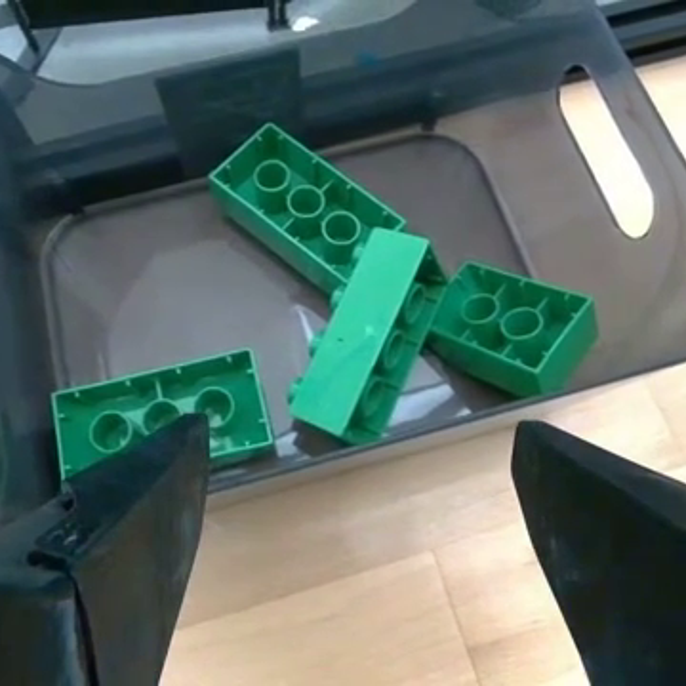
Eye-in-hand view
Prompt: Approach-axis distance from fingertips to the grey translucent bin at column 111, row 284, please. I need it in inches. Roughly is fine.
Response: Around 5in

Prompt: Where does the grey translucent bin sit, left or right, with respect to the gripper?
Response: Left

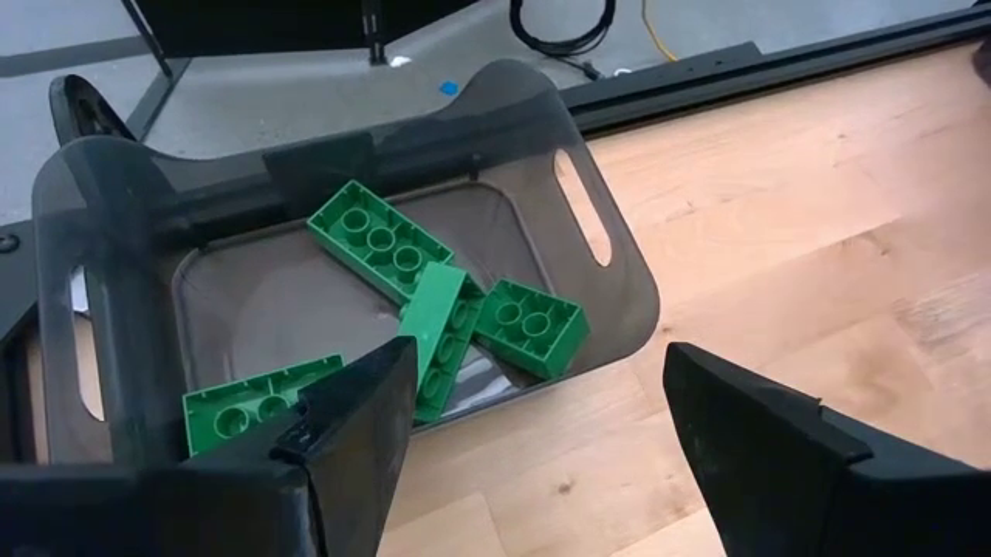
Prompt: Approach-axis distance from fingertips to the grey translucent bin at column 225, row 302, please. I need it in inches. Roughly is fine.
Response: Around 5in

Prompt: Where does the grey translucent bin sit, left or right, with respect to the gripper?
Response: Left

